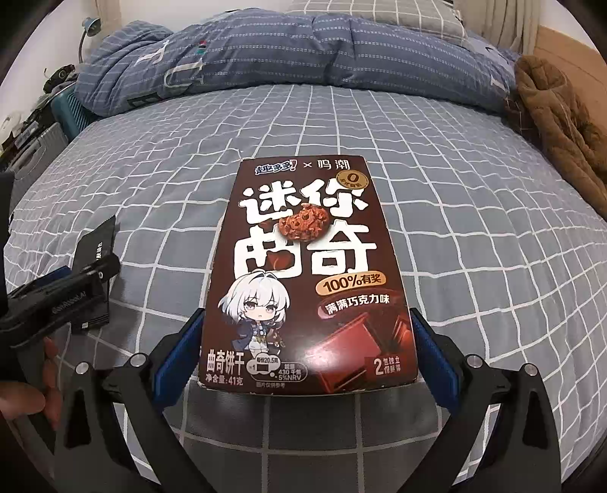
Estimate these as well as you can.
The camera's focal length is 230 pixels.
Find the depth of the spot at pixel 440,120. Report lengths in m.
0.387
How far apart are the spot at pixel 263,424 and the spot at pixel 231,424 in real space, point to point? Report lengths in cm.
1.8
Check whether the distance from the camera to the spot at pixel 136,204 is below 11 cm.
No
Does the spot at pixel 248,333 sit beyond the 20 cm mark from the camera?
No
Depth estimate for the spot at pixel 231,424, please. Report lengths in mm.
96
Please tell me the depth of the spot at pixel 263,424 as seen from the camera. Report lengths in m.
0.098
